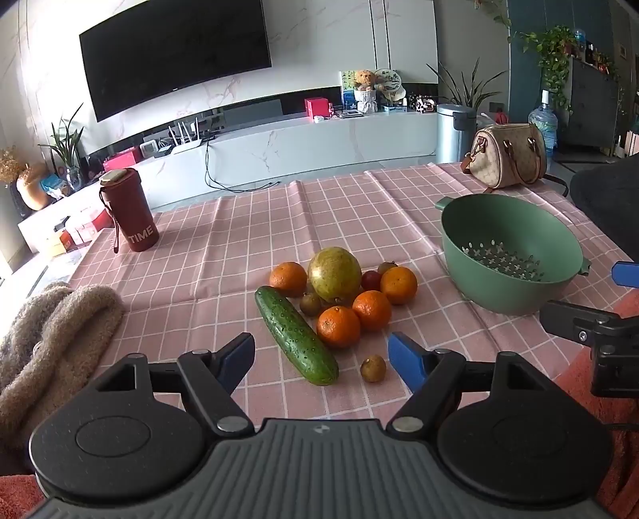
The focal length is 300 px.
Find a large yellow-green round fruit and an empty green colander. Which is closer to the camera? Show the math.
Large yellow-green round fruit: at (334, 274), depth ≈ 32.1 cm
Empty green colander: at (511, 256), depth ≈ 38.2 cm
Depths: 32.1 < 38.2
Answer: large yellow-green round fruit
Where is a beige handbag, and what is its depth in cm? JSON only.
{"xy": [507, 154], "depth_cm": 50.5}
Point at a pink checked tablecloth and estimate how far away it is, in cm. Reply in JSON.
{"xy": [240, 248], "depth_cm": 47.3}
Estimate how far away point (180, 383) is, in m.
0.084
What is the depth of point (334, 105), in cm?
179.0
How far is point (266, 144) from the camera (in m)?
1.619
